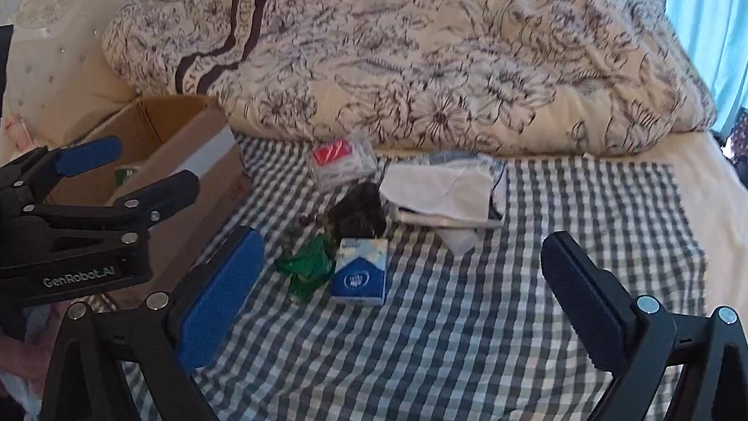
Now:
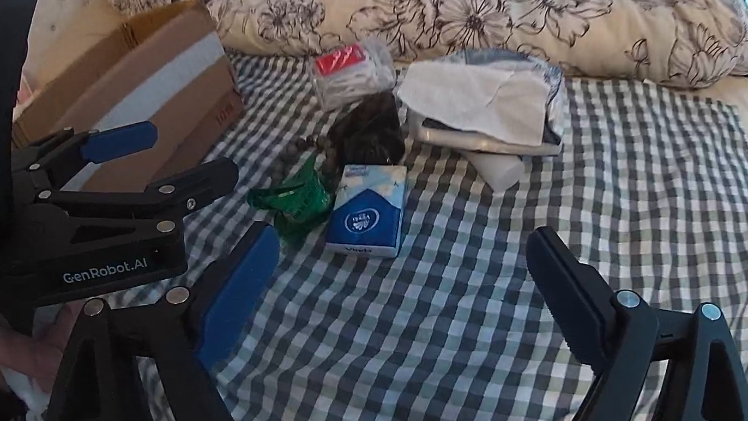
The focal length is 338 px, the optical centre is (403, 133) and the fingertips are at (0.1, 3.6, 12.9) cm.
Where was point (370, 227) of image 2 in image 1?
[363, 284]
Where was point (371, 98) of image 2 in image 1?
[357, 185]
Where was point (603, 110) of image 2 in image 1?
[545, 185]
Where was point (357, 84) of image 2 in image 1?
[346, 171]
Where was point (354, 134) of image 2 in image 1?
[347, 216]
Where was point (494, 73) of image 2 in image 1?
[450, 171]
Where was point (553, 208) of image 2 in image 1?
[499, 266]
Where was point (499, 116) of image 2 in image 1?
[454, 202]
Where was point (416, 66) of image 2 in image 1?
[393, 168]
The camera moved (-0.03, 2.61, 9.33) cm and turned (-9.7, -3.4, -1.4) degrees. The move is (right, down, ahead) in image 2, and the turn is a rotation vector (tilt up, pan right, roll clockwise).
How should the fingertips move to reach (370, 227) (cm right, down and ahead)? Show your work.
Match in image 1: (363, 284)
Lens distortion: too large to triangulate
Depth ≈ 23.3 cm
Right of the camera ≈ -2.3 cm
Down from the camera ≈ 6.7 cm
Offset = (right, down, depth) − fingertips = (-2.3, 6.7, 23.3) − (0.1, 3.6, 12.9) = (-2.4, 3.1, 10.4) cm
If I closed now, would that point be between the fingertips? no
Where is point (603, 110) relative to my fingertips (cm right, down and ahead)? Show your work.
Match in image 1: (545, 185)
Lens distortion: too large to triangulate
Depth ≈ 29.5 cm
Right of the camera ≈ 20.0 cm
Down from the camera ≈ -2.2 cm
Offset = (right, down, depth) − fingertips = (20.0, -2.2, 29.5) − (0.1, 3.6, 12.9) = (19.9, -5.8, 16.6) cm
If I closed now, would that point be between the fingertips? no
